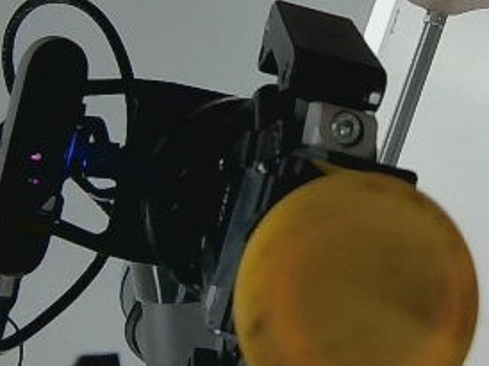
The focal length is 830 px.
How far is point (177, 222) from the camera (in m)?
0.297
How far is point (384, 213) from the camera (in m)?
0.143
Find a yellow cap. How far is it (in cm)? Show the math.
Location: (354, 291)
Edges: (238, 280), (476, 319)
Apparent span = sqrt((476 - 238)^2 + (319 - 280)^2) = 241 px
Actual span ≈ 4.1 cm
Distance = focal length * actual span / apparent span = 830 * 4.1 / 241 = 14.1 cm
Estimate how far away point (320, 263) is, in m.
0.140
